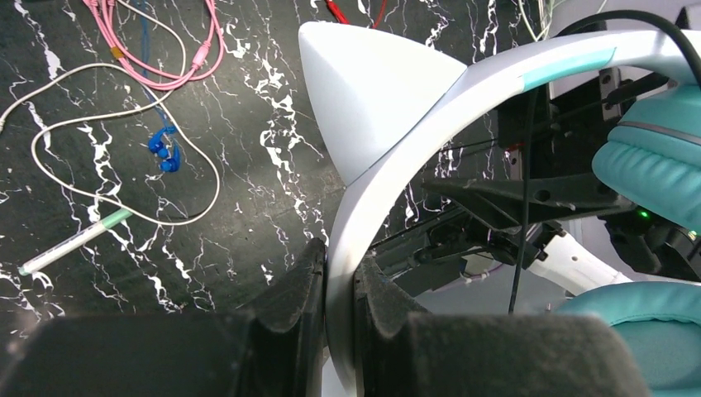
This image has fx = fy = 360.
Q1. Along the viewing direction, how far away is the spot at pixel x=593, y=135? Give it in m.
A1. About 0.235 metres.

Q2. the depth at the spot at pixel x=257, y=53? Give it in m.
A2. About 0.446 metres.

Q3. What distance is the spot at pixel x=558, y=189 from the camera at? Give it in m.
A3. About 0.227 metres.

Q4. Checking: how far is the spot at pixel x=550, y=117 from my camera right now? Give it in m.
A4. About 0.267 metres.

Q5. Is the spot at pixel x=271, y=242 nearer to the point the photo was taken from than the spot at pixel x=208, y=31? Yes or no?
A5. No.

